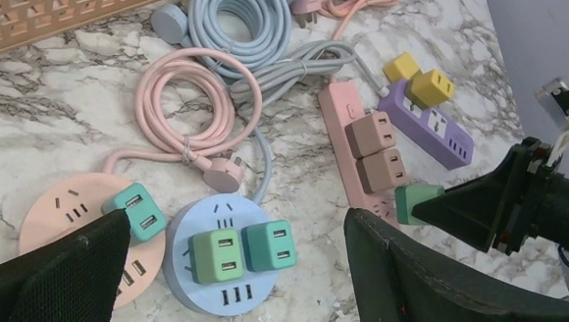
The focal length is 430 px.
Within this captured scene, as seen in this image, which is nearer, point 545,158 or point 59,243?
point 59,243

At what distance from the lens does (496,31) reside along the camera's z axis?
862mm

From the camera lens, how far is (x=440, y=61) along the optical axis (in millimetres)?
694

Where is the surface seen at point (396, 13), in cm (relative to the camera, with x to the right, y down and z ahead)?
(17.0, -22.5, 65.9)

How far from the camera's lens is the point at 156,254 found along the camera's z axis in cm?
34.0

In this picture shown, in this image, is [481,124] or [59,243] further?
[481,124]

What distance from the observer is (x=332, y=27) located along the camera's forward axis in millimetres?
568

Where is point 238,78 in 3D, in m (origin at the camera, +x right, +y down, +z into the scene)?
(-0.048, -0.086, 0.443)

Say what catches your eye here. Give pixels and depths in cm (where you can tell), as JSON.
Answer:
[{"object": "blue round socket", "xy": [228, 288]}, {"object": "pink round socket", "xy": [69, 212], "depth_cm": 31.1}, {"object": "green plug", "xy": [416, 197], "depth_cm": 44.6}]

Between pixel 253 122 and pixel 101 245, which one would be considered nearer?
pixel 101 245

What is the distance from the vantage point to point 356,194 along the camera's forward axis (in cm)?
49.6

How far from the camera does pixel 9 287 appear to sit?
0.076m

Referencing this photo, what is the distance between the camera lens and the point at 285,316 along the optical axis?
0.426 meters

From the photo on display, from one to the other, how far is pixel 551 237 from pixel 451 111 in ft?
1.093

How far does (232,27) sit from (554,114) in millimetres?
323

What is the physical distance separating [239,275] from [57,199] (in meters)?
0.150

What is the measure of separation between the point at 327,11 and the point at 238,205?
1.010 feet

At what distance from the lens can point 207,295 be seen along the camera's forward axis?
35.6 cm
